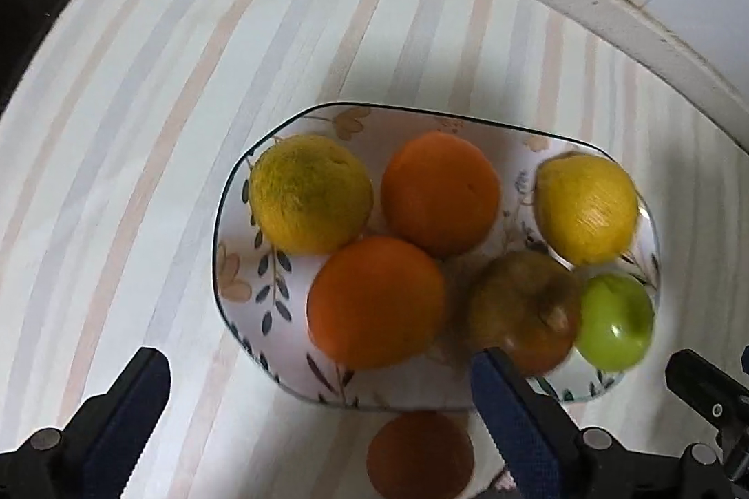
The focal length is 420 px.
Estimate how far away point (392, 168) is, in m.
0.197
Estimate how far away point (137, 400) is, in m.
0.089
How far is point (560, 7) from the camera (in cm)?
26.8
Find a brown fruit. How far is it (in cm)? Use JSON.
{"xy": [419, 458], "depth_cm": 17.3}
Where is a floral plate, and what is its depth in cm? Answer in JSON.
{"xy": [240, 290], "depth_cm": 20.7}
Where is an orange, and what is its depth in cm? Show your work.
Position in the image: (376, 303)
Endpoints: (306, 311), (447, 292)
Size in pixels = √((447 - 306)² + (311 - 292)²) = 142 px
True size ≈ 6.2 cm
Distance = focal length × true size / size in pixels = 420 × 6.2 / 142 = 18.3 cm
